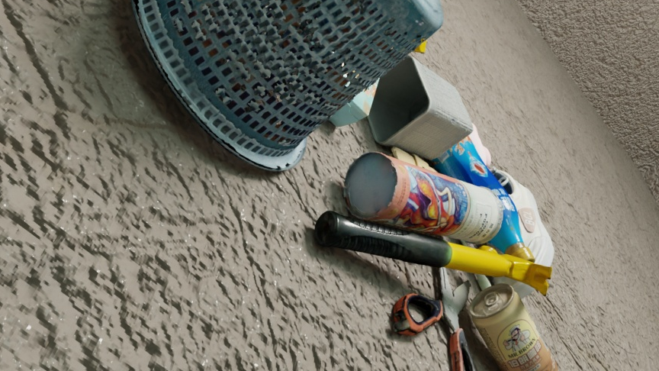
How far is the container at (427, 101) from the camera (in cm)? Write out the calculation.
Edges: (382, 77), (465, 138)
Physical size across the line of sight ~ 13.2 cm
Apparent size = sqrt((465 - 382)**2 + (138 - 77)**2) = 103 px
Focal length ~ 700 px
Distance from the camera = focal length * physical size / apparent size = 700 * 13.2 / 103 = 89.7 cm
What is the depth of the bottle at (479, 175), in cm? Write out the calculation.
Edges: (451, 146), (531, 261)
Physical size across the line of sight ~ 18.3 cm
Apparent size = sqrt((531 - 451)**2 + (261 - 146)**2) = 140 px
Distance from the camera = focal length * physical size / apparent size = 700 * 18.3 / 140 = 91.5 cm
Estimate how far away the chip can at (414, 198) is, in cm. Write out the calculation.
Edges: (345, 178), (503, 218)
Physical size across the line of sight ~ 18.0 cm
Apparent size = sqrt((503 - 345)**2 + (218 - 178)**2) = 163 px
Distance from the camera = focal length * physical size / apparent size = 700 * 18.0 / 163 = 77.3 cm
